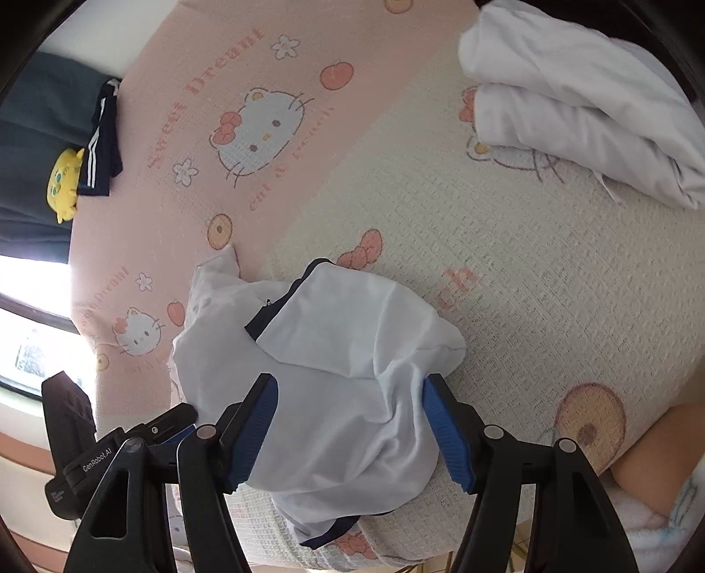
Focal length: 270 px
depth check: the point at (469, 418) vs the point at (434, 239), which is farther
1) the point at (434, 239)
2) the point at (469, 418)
1
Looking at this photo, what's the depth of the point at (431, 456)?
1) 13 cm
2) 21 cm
1
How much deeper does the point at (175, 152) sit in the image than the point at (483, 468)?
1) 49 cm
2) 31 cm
2
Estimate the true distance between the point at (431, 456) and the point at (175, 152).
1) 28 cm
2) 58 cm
2
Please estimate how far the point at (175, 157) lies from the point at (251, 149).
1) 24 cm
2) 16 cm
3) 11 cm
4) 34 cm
2
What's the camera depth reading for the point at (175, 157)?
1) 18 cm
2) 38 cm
2
